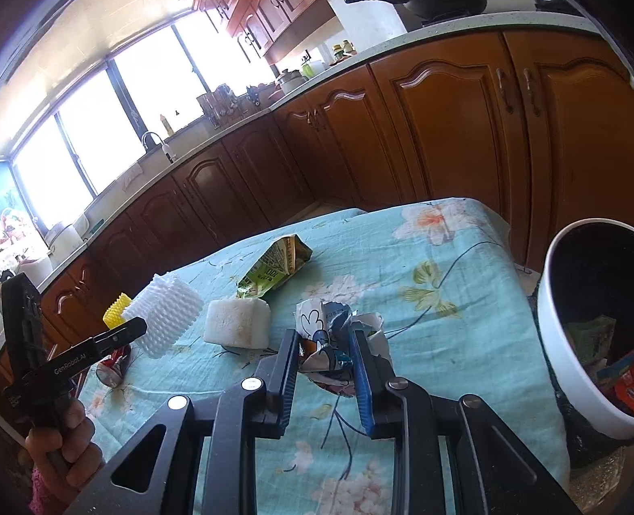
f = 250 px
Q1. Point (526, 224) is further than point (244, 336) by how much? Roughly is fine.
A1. 12 inches

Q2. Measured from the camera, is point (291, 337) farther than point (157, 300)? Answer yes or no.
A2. no

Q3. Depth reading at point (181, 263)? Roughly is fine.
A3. 55 inches

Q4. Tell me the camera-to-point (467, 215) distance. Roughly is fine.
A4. 10 inches

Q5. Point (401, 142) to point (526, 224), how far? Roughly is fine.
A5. 19 inches

